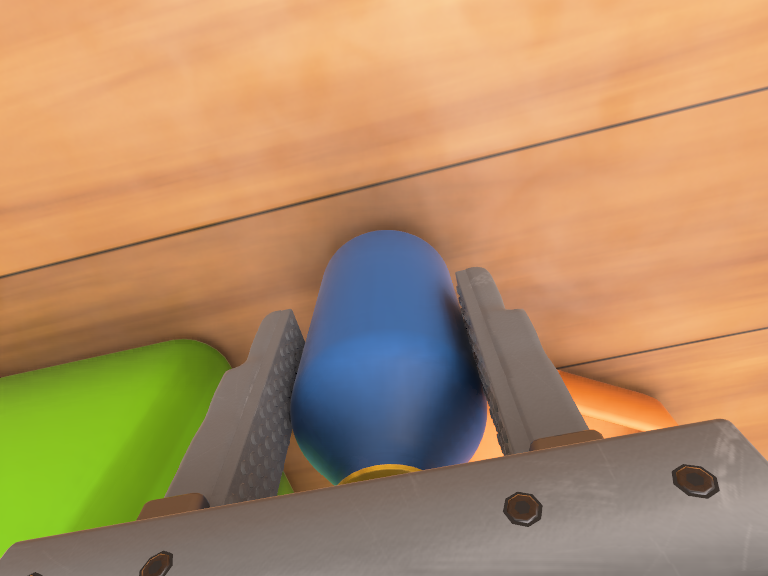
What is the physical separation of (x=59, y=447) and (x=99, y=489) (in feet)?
0.118

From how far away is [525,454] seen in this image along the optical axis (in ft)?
0.212

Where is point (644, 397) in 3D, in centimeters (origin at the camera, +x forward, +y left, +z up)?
(24.4, -13.9, -5.8)

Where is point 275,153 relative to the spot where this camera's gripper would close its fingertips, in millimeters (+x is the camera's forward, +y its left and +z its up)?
(38, 44, 66)

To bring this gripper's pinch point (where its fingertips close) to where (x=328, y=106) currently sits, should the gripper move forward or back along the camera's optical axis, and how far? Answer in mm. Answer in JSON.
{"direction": "forward", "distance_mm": 29}

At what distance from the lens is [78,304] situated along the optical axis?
0.740 ft

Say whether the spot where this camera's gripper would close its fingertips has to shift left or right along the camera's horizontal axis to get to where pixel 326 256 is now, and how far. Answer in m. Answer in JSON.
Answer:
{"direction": "left", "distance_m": 0.025}

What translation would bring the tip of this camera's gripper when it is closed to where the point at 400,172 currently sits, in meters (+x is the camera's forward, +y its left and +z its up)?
(0.042, -0.009, 0.059)

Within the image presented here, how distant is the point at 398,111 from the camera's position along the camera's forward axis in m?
0.184

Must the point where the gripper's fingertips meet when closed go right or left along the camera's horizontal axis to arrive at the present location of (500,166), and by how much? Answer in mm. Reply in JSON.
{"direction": "right", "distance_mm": 51}

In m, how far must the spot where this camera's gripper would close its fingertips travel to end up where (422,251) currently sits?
0.034

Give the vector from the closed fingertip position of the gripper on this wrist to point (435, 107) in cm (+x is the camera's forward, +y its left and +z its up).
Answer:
(3.0, -2.2, 8.2)

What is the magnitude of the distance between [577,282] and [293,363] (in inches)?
5.82

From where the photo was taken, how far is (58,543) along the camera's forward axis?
71 mm

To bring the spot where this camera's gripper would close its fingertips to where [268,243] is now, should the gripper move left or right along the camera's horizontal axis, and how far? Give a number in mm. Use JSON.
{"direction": "left", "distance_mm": 52}

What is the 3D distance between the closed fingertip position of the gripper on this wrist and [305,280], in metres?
0.076

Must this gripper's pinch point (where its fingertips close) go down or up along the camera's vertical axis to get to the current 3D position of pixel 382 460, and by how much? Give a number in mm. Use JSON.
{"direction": "down", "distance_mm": 29}

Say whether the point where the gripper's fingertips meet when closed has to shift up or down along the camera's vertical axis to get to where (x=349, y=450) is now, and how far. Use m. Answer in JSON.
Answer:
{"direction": "down", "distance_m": 0.029}

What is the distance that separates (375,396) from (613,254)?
15.8 centimetres

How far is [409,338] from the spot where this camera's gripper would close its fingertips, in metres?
0.040
